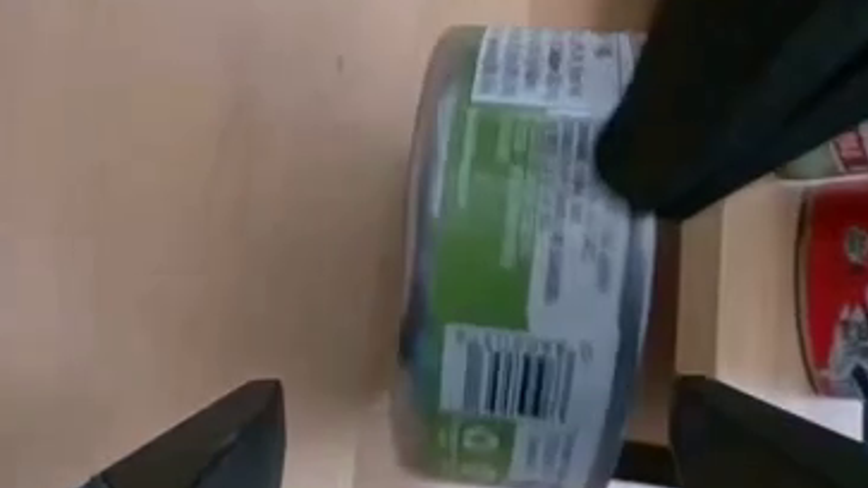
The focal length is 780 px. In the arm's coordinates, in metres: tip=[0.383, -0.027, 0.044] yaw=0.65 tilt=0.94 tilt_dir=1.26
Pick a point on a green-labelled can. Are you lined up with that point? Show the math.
Green-labelled can: at (524, 261)
Spot straight below the gripper: (235, 403)
Error right in the picture ≈ 0.006 m
Error up in the picture ≈ 0.022 m
Picture right, in the arm's axes = (cos(yaw), sin(yaw)) = (cos(0.65), sin(0.65)) = (0.796, 0.605)
Picture up, in the arm's axes = (-sin(yaw), cos(yaw)) = (-0.605, 0.796)
Move = error right · picture right + error up · picture up = 0.006 · (0.796, 0.605) + 0.022 · (-0.605, 0.796) = (-0.009, 0.021) m
New position = tip + move = (0.383, -0.027) + (-0.009, 0.021) = (0.374, -0.006) m
Distance to move = √((-0.009)² + 0.021²) = 0.023 m
Lined up (within 0.02 m)? 0.023 ≥ 0.02, so no
